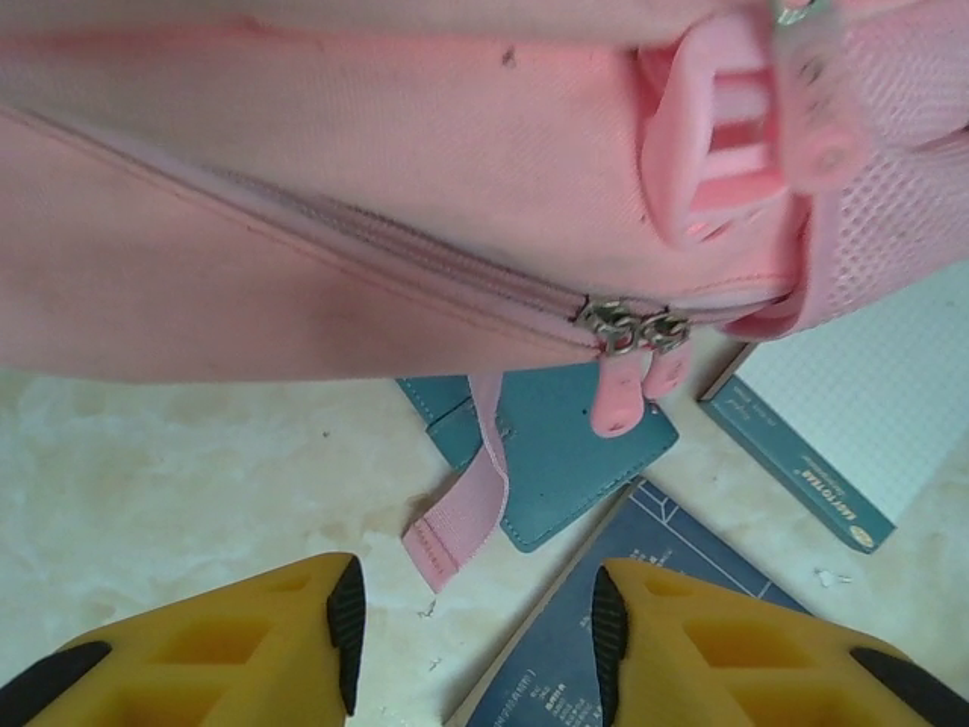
Someone told to hand over the right one of the pink strap at (462, 508) and the white notebook at (863, 409), as seen in this photo, gives the pink strap at (462, 508). Was that wrong? yes
If the pink strap at (462, 508) stays put and the white notebook at (863, 409) is nudged so they separate, which way is the white notebook at (863, 409) nudged, left or right, as the camera sees it? right
